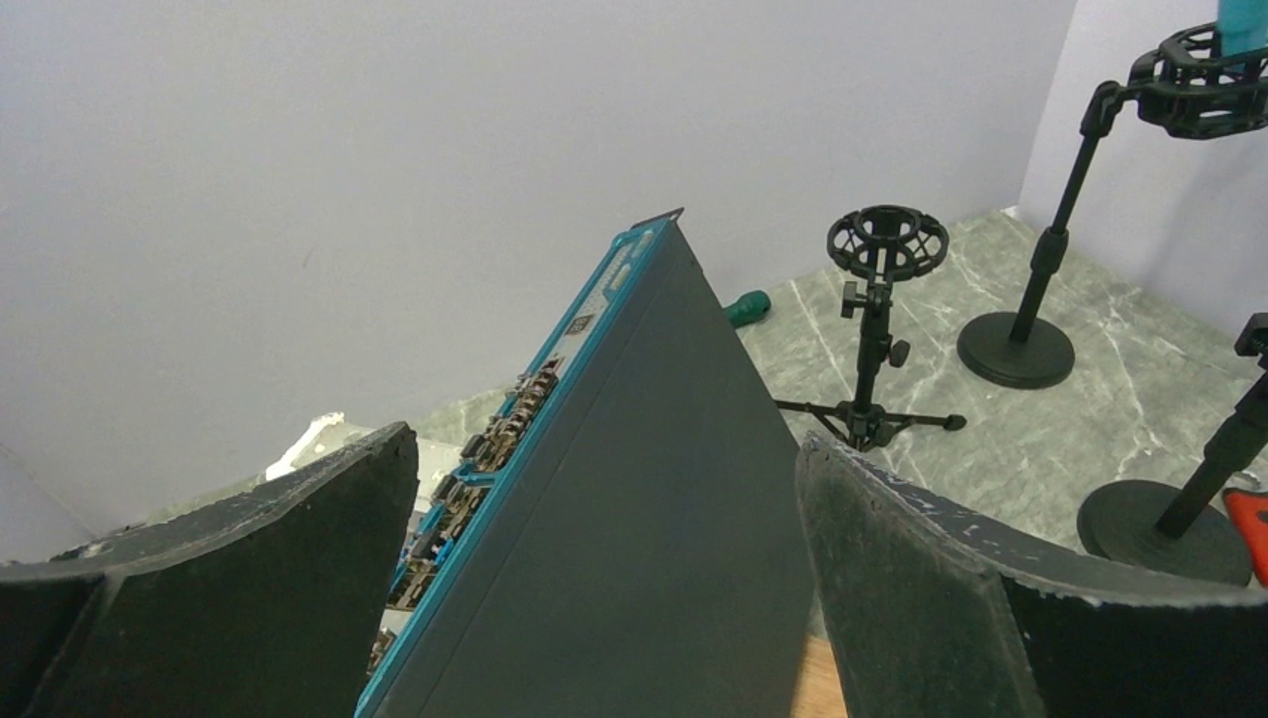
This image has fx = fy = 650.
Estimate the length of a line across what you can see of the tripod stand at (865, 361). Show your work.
Actual span ~ 20.7 cm
Endpoints: (851, 213), (874, 446)
Apparent span = sqrt((874 - 851)**2 + (446 - 213)**2) = 234 px
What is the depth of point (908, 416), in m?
0.598
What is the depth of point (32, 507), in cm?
59.0
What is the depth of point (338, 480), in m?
0.107
